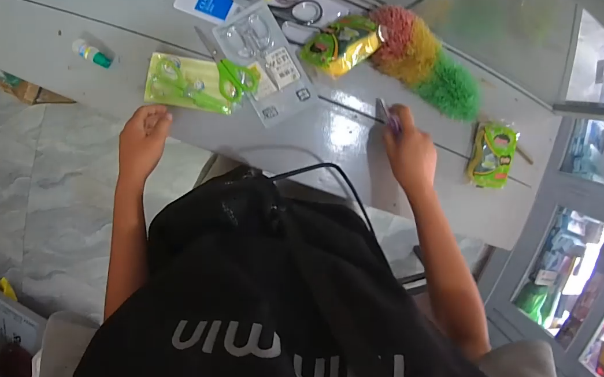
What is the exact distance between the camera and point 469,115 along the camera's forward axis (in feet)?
1.706

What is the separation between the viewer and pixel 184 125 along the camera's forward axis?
20.11 inches

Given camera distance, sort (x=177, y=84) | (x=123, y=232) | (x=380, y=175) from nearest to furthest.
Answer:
(x=123, y=232)
(x=177, y=84)
(x=380, y=175)

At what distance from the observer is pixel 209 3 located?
472 millimetres

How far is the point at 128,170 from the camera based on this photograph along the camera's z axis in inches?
15.05

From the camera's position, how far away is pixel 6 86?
0.819 metres

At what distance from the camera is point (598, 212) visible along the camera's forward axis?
1099 mm

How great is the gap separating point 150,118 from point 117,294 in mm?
238

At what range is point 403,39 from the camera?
449 mm

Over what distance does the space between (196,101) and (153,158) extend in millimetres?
137

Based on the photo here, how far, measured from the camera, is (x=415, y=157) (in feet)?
1.488

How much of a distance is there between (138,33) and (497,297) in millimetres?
1609

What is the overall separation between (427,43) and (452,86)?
0.082 metres

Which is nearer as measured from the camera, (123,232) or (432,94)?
(123,232)

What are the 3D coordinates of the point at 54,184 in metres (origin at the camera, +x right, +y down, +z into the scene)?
(-1.070, 0.014, 1.273)

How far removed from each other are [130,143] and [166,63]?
0.153 metres

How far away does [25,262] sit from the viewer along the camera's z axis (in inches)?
54.46

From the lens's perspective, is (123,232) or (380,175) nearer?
(123,232)

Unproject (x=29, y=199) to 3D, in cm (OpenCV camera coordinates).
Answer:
(-126.3, 8.9, 130.3)

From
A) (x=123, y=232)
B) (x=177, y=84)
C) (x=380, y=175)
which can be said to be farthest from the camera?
(x=380, y=175)

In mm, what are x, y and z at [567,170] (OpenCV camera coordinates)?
(1124, -42, 1195)

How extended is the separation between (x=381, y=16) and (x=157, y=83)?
0.341m
